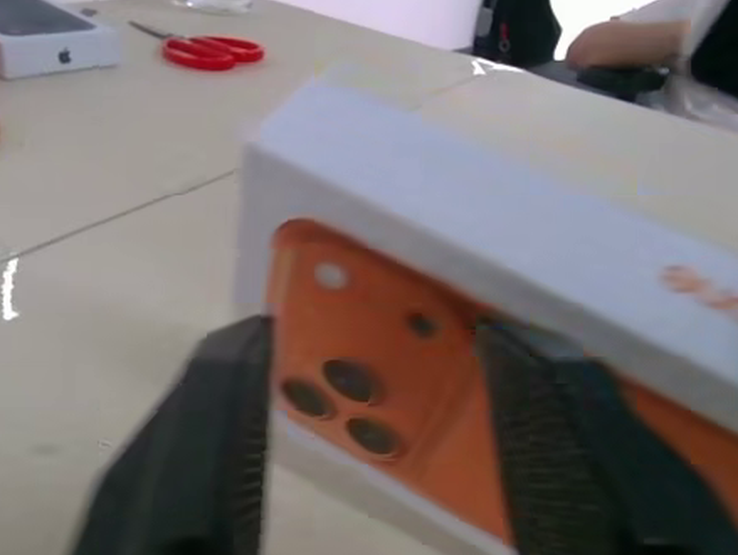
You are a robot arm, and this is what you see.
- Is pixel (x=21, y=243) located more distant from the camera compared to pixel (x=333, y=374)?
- Yes.
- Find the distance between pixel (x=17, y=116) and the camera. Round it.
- 40 centimetres.
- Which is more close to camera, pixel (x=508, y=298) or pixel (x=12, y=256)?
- Pixel (x=508, y=298).
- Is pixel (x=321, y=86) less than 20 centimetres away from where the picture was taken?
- Yes.
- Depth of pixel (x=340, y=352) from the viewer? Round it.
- 14 centimetres.
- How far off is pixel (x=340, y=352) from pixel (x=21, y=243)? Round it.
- 21 centimetres.
